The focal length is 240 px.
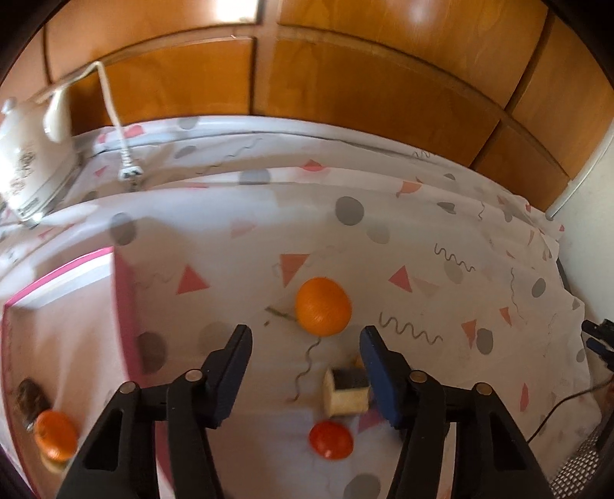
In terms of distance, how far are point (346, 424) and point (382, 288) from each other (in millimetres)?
117

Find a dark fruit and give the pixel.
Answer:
[31,397]

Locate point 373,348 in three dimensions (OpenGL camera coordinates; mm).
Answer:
(29, -34, -94)

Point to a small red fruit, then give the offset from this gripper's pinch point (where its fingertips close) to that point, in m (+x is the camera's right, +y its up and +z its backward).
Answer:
[331, 440], offset (0.016, -0.067, 0.019)

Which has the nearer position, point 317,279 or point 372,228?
point 317,279

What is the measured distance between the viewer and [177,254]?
0.576 ft

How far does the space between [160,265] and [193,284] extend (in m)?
0.035

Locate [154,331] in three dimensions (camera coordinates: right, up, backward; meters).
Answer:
(-0.109, -0.046, -0.142)

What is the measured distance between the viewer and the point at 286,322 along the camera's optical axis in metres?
0.169

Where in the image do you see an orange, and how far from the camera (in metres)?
[323,306], 0.148 metres

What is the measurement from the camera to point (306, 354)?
160 millimetres

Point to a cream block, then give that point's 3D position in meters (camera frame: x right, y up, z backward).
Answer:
(345, 392), at (0.024, -0.073, -0.124)

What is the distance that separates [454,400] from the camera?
64mm

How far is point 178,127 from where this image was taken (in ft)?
0.787

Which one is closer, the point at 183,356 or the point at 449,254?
the point at 183,356

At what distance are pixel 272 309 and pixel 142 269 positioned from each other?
11.5cm

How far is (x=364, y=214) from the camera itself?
8.99 inches

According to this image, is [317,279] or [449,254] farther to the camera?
[449,254]

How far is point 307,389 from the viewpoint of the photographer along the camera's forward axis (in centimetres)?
14.7

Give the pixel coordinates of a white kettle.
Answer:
(33,161)

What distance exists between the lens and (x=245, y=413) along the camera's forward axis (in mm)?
130

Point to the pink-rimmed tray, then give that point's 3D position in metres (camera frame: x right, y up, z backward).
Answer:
[124,307], at (-0.127, -0.028, -0.127)

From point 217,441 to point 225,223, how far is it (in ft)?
0.567
